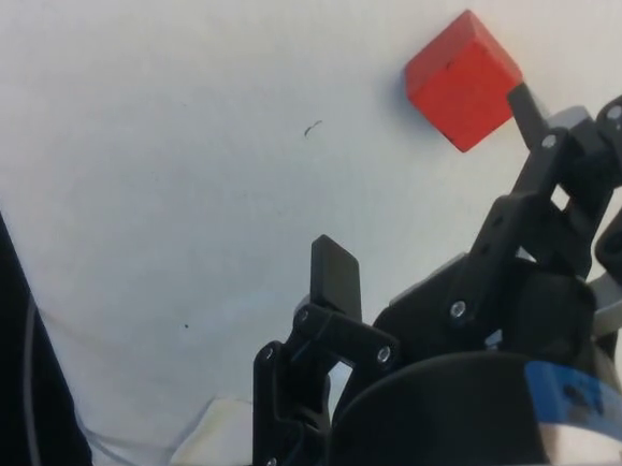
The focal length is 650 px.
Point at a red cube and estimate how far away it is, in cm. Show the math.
Position in the image: (459, 79)
Endpoints: (427, 118), (504, 49)
Size in the image = sqrt((504 - 427)**2 + (118 - 49)**2) = 103 px
Real size ~ 5.7 cm
Depth = focal length * real size / size in the image = 650 * 5.7 / 103 = 36.0 cm
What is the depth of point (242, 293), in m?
0.53
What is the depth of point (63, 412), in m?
0.70
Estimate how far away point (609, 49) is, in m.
0.39
